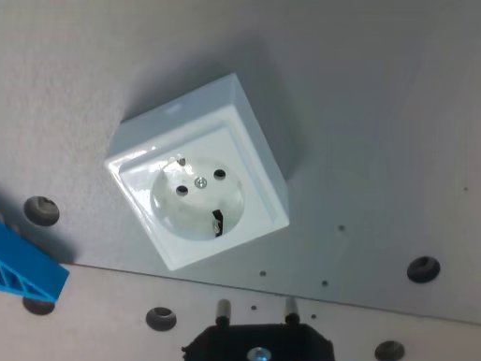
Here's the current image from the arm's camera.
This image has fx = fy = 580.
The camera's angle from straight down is 25 deg.
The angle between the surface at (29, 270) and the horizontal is 88 deg.
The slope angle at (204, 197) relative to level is 6 deg.
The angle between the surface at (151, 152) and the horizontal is 27 deg.
